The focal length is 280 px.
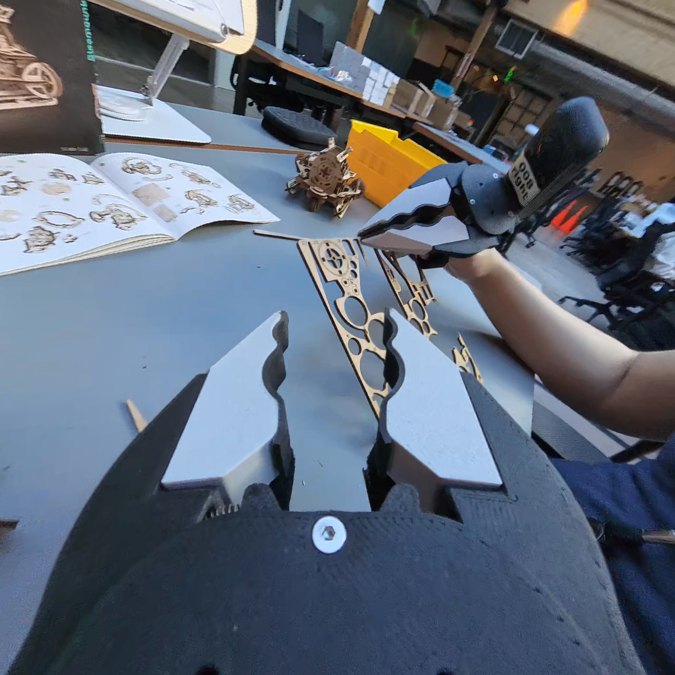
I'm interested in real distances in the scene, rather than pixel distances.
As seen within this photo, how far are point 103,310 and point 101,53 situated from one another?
466.3 centimetres

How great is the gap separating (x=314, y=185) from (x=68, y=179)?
0.927 feet

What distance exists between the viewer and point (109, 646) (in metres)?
0.039

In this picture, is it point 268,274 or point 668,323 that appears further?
point 668,323

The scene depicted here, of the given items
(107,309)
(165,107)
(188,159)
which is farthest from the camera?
(165,107)

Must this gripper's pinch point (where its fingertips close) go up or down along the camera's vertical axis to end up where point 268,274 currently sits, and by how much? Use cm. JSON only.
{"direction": "up", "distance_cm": 5.1}

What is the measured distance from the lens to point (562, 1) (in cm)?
480.7

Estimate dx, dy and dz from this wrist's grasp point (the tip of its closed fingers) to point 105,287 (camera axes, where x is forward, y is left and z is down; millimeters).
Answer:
(56, 170, -22)

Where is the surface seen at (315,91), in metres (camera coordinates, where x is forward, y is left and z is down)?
(2.230, 0.170, -1.934)

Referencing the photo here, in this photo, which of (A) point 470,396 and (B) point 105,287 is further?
(B) point 105,287

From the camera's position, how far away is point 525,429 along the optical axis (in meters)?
0.286

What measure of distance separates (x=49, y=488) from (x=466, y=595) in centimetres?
17.4

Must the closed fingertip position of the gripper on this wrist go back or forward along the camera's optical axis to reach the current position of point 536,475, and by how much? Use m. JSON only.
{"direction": "back", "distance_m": 0.090}

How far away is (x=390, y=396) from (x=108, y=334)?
196 mm

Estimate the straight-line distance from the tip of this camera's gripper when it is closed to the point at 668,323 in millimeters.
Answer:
2829

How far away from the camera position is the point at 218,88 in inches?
150.11

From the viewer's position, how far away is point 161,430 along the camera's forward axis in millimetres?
74

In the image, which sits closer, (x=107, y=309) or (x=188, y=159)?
(x=107, y=309)

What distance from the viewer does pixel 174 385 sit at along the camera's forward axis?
18.0cm

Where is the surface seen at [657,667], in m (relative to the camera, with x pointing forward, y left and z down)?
(0.144, -0.163, 0.168)

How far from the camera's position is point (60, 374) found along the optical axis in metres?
0.159

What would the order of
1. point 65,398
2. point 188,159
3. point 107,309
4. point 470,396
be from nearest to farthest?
point 470,396 → point 65,398 → point 107,309 → point 188,159

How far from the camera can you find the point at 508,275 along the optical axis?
34.9 cm

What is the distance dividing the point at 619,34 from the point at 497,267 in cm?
773.2

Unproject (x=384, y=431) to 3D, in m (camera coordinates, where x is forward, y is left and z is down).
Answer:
(0.073, -0.012, 0.024)

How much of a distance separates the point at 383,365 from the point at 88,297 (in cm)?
23.4

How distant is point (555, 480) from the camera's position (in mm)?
62
